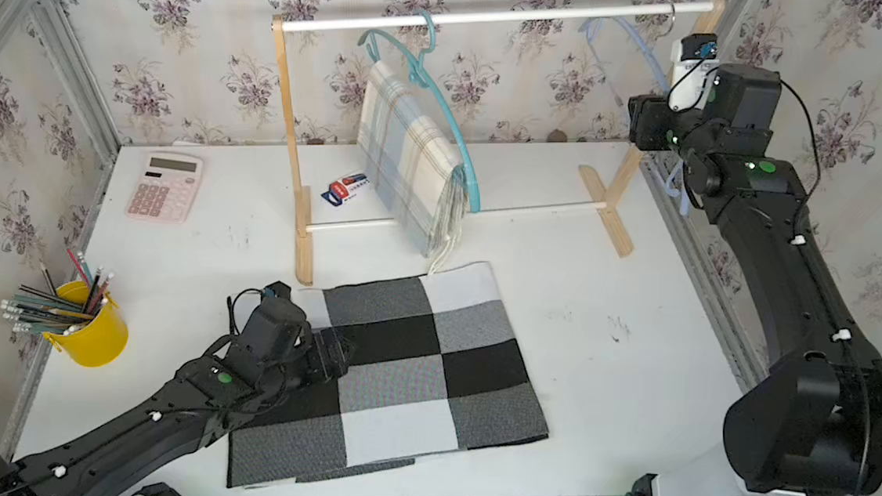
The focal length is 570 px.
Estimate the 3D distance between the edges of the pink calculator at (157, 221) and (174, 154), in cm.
14.0
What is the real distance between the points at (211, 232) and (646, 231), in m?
0.827
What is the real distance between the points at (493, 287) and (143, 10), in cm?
80.3
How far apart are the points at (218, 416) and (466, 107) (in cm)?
83.5
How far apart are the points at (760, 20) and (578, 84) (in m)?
0.318
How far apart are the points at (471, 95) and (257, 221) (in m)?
0.509
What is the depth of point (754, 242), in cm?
52.7
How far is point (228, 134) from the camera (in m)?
1.255
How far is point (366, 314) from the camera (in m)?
0.969
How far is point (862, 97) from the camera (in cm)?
79.2
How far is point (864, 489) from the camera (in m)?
0.452
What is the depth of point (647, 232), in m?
1.086
